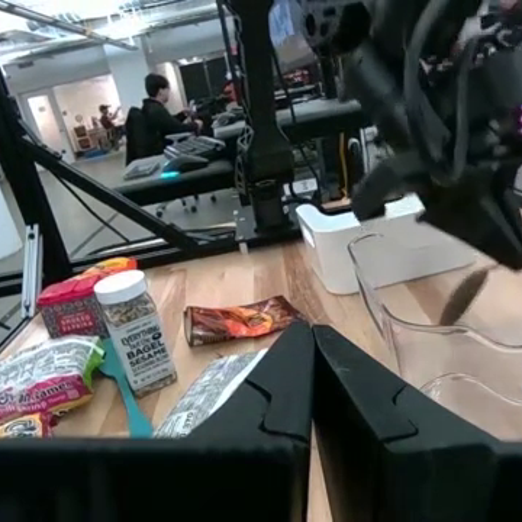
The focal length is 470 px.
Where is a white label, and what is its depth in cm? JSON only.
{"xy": [138, 340], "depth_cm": 42.3}
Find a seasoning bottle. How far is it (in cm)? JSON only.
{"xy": [128, 305], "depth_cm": 40.7}
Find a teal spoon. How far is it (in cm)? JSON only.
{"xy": [134, 421], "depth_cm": 39.9}
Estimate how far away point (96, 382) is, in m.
0.471
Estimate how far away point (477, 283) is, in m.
0.508
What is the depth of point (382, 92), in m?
0.356
